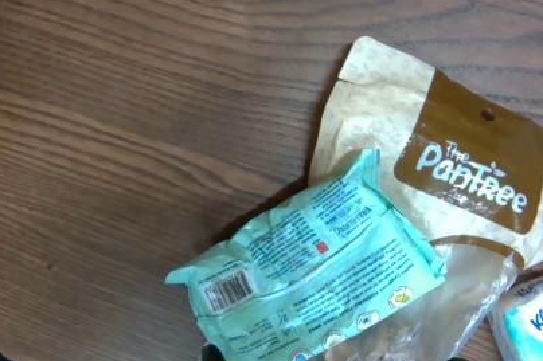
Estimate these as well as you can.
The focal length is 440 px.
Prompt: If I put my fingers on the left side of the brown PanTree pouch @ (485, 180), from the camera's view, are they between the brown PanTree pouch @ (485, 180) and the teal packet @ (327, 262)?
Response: yes

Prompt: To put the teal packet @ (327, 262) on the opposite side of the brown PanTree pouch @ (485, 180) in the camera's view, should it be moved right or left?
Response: right

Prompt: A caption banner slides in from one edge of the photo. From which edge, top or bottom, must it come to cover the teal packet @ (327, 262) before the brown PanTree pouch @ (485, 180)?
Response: bottom

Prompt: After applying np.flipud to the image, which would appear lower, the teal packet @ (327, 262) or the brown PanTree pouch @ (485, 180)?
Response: the brown PanTree pouch

